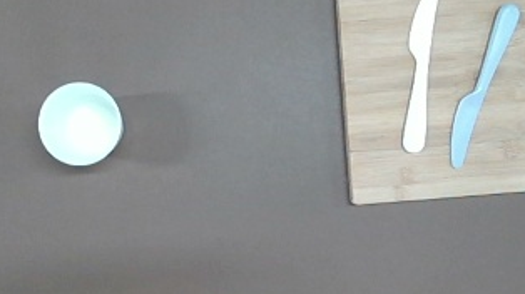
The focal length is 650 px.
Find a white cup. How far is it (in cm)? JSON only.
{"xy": [79, 122], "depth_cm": 60.4}
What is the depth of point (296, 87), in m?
0.673
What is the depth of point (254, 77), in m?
0.673
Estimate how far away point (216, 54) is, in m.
0.671
